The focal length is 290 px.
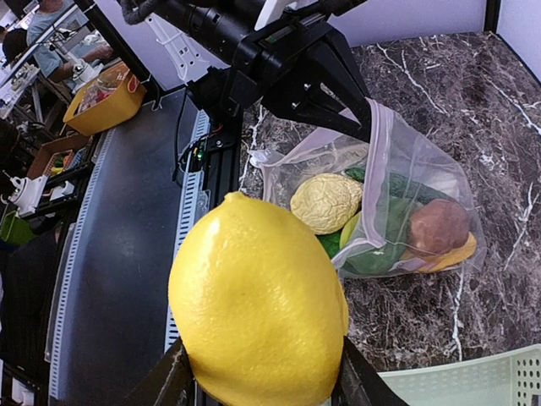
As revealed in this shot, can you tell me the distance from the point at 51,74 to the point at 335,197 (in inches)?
56.60

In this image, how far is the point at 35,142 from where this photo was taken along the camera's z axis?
8.010 ft

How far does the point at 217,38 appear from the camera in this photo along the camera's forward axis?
176 mm

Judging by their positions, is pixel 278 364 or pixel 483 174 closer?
pixel 278 364

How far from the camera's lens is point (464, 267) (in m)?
0.339

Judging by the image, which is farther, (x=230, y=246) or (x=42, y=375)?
(x=42, y=375)

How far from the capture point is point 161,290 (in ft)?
1.628

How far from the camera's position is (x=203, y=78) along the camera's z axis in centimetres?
51.3

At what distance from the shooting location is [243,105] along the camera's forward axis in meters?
0.181

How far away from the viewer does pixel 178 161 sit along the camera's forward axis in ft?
2.075

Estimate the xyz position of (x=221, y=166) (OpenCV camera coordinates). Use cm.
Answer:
(-8.3, -7.6, 58.5)

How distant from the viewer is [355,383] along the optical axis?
67 mm

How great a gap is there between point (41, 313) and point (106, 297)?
0.984 feet

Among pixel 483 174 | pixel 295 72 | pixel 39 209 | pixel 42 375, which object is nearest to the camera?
pixel 295 72

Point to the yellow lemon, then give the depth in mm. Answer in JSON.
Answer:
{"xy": [258, 304], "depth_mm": 75}

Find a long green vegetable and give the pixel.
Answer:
[397,190]

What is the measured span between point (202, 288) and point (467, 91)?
635 millimetres

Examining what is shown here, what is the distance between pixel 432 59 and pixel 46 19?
40.56 inches

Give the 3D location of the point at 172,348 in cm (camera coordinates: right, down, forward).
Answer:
(-2.8, 4.5, 8.0)
